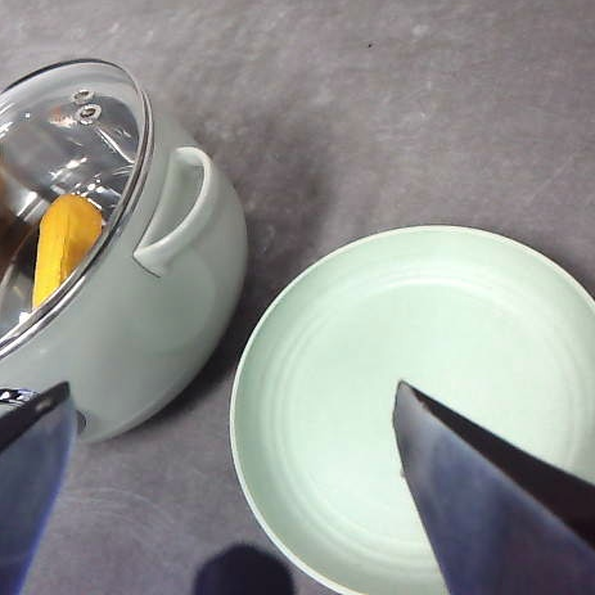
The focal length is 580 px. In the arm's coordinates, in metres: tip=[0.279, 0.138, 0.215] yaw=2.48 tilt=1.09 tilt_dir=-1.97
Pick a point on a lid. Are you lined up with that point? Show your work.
Lid: at (8, 208)
Where the gripper would land if it went straight down: (417, 573)
Gap right in the picture ≈ -0.243 m
Gap up in the picture ≈ 0.255 m
Picture right, in the arm's axes = (cos(yaw), sin(yaw)) = (cos(2.48), sin(2.48)) = (-0.789, 0.614)
Picture up, in the arm's axes = (-sin(yaw), cos(yaw)) = (-0.614, -0.789)
Move = gap right * picture right + gap up * picture up = -0.243 * (-0.789, 0.614) + 0.255 * (-0.614, -0.789) = (0.035, -0.350) m
Target = tip + move = (0.279, 0.138) + (0.035, -0.350) = (0.314, -0.212) m
Length of the move = sqrt(0.035^2 + (-0.350)^2) = 0.352 m
Lined up (within 0.02 m)? 0.352 >= 0.02, so no
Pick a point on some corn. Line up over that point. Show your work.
Corn: at (64, 246)
Where the gripper would land if it went straight down: (417, 573)
Gap right in the picture ≈ -0.187 m
Gap up in the picture ≈ 0.206 m
Picture right, in the arm's axes = (cos(yaw), sin(yaw)) = (cos(2.48), sin(2.48)) = (-0.789, 0.614)
Picture up, in the arm's axes = (-sin(yaw), cos(yaw)) = (-0.614, -0.789)
Move = gap right * picture right + gap up * picture up = -0.187 * (-0.789, 0.614) + 0.206 * (-0.614, -0.789) = (0.021, -0.277) m
Target = tip + move = (0.279, 0.138) + (0.021, -0.277) = (0.300, -0.139) m
Length of the move = sqrt(0.021^2 + (-0.277)^2) = 0.278 m
Lined up to begin with (within 0.02 m)? 0.278 >= 0.02, so no
